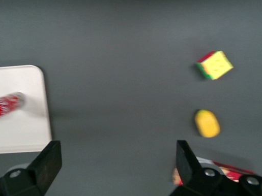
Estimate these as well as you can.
Q: Measure the straight-line distance from the yellow fruit located at (207, 123) to the pale pink-beige tray located at (14, 132).
A: 138.8 centimeters
B: 89.4 centimeters
C: 215.4 centimeters
D: 57.6 centimeters
A: D
Q: Edge to edge, how wide is the colour cube located at (214, 64)?
A: 7.6 centimeters
B: 12.2 centimeters
A: A
Q: The colour cube located at (214, 64) vs the pale pink-beige tray located at (14, 132), which is nearer the lens?
A: the colour cube
B: the pale pink-beige tray
A: A
